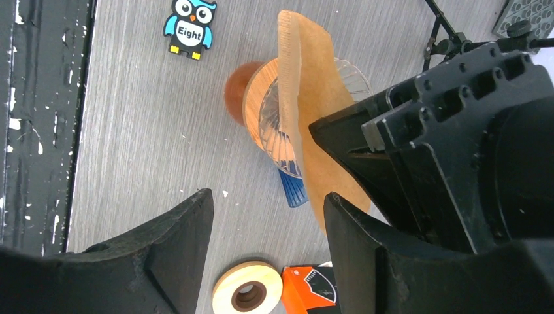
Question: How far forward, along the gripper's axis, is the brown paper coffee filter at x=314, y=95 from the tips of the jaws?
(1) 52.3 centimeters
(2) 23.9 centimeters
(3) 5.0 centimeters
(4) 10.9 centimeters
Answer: 3

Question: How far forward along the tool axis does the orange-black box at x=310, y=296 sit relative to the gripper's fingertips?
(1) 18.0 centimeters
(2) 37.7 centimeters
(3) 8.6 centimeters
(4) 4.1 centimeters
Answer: 4

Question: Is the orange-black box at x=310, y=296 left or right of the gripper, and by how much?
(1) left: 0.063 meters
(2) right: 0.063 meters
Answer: 2

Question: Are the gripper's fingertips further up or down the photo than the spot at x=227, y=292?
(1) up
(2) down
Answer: 1

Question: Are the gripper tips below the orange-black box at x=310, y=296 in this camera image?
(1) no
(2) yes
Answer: 1

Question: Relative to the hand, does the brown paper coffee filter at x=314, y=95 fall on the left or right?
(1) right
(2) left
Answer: 1

